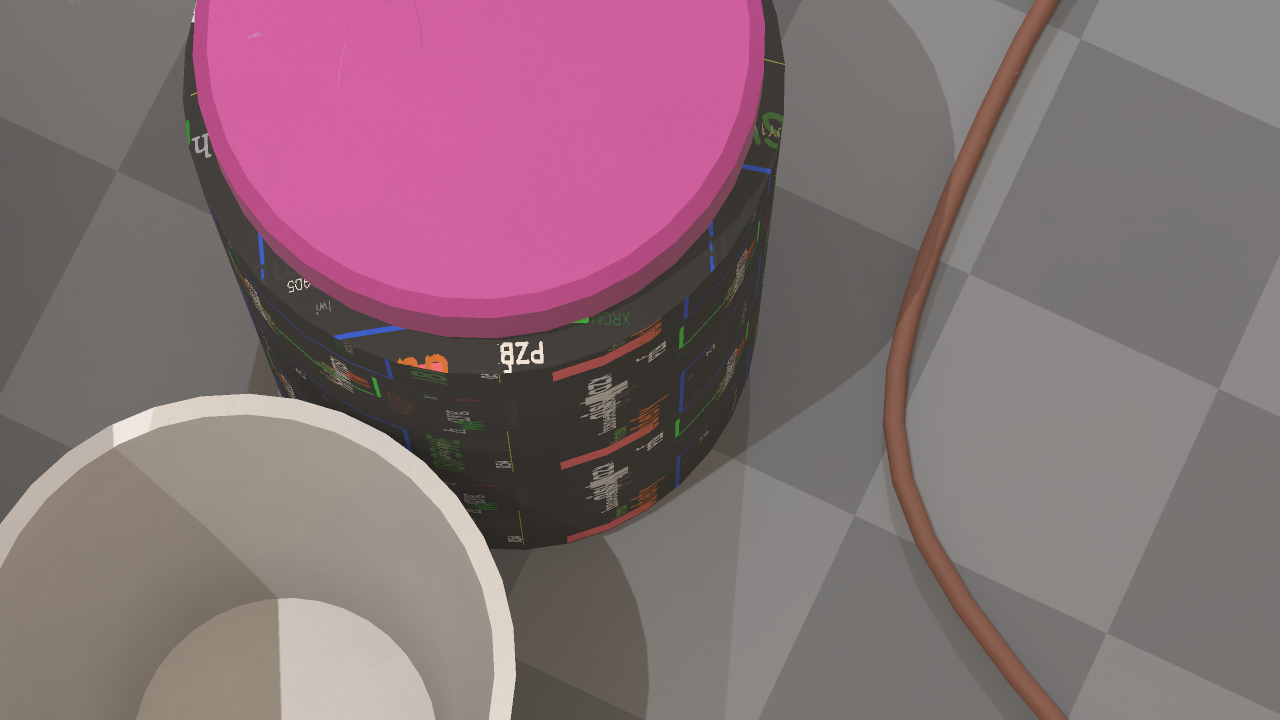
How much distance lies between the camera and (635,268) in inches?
20.63

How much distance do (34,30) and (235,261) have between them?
0.481 feet

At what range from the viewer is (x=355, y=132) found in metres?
0.526

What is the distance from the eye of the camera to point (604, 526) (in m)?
0.660

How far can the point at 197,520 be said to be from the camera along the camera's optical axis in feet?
2.040

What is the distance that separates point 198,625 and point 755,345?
10.1 cm

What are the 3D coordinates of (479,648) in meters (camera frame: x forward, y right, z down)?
(0.593, -0.023, 0.041)

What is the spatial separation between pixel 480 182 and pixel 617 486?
117 mm

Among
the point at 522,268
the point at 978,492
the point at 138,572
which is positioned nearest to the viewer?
the point at 522,268

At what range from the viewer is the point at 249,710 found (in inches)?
25.96

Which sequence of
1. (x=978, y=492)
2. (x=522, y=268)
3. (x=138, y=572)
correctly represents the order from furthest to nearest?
(x=978, y=492), (x=138, y=572), (x=522, y=268)

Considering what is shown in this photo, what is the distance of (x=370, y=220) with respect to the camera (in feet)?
1.718

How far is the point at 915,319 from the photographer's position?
67.5 cm

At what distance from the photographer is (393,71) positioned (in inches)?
20.79

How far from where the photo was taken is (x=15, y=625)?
0.591 metres

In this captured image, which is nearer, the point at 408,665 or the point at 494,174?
the point at 494,174

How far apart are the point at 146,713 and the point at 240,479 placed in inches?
2.61

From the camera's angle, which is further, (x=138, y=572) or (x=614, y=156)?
(x=138, y=572)

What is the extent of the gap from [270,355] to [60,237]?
0.265 feet

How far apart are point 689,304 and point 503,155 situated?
0.037 meters

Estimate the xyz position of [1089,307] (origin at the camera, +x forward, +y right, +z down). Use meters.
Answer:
(0.679, 0.074, -0.009)

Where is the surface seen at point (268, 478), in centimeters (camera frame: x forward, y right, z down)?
(60.9, -5.5, 1.7)

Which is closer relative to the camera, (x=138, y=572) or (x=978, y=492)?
(x=138, y=572)
